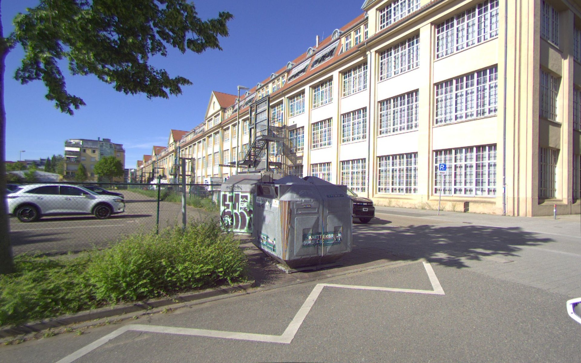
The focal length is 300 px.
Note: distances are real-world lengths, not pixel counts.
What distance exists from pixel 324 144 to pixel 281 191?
32690 mm

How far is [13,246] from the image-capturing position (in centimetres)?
721

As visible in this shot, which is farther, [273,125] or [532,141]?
[273,125]

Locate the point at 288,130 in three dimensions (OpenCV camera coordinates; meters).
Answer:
(-0.70, -7.79, 45.14)

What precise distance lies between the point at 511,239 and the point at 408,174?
58.2ft

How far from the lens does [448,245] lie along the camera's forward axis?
7.93 metres

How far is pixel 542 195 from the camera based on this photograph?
21108 mm

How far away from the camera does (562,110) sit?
22.2 m

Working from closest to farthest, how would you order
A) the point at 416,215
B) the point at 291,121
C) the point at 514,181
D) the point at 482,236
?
1. the point at 482,236
2. the point at 416,215
3. the point at 514,181
4. the point at 291,121

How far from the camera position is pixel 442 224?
12534mm

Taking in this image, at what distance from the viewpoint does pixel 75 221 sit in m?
12.4

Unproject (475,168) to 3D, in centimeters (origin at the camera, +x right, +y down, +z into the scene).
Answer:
(1329, -107, 2162)

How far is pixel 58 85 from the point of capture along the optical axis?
15.0 feet

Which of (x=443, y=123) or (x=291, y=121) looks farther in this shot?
(x=291, y=121)

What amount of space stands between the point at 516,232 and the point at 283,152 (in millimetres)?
35997

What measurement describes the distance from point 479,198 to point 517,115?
5680mm

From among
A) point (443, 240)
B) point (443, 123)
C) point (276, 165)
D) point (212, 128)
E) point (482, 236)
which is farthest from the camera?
point (212, 128)

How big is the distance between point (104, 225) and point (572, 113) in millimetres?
34184

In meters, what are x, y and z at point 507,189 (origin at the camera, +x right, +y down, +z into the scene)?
(13.90, 0.34, 19.33)

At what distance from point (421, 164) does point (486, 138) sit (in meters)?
4.99

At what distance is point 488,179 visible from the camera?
21213mm

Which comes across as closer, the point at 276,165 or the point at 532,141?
the point at 532,141

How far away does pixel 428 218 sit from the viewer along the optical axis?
1514cm
